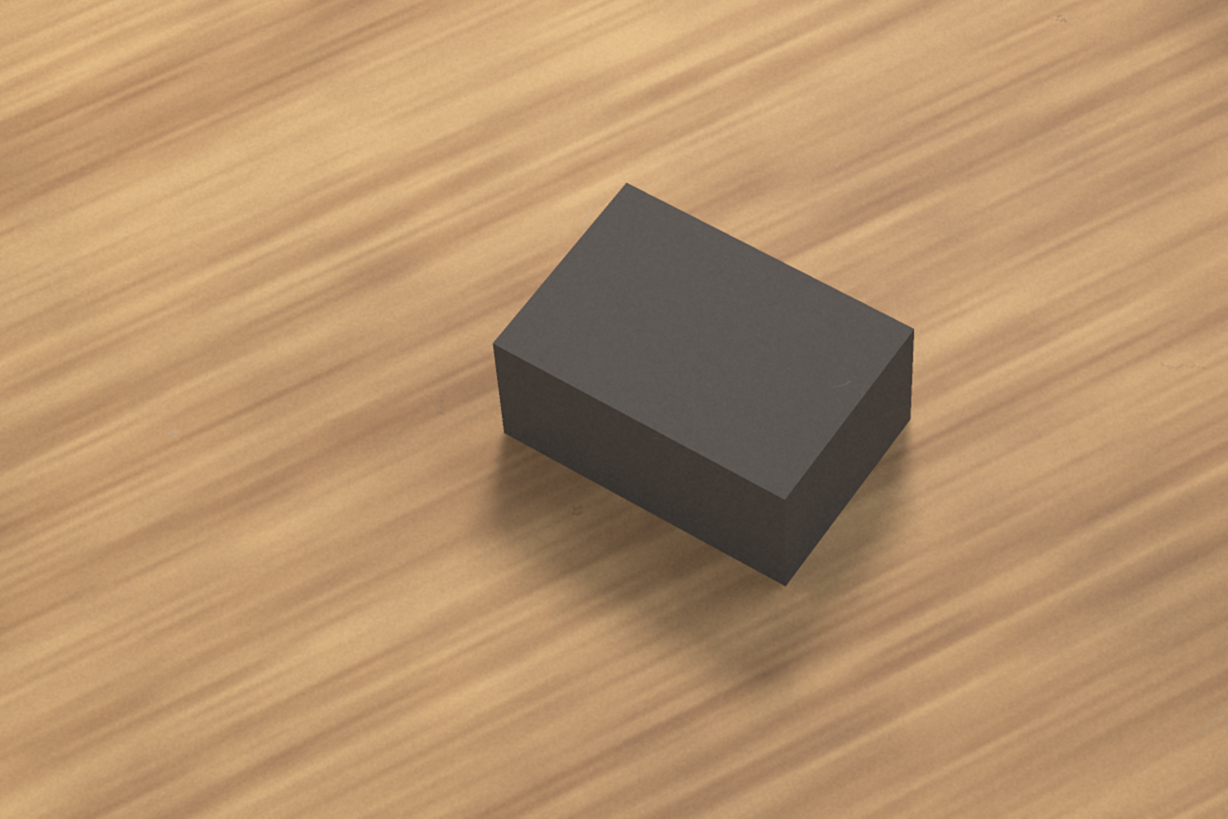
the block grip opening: 7.2 centimetres.
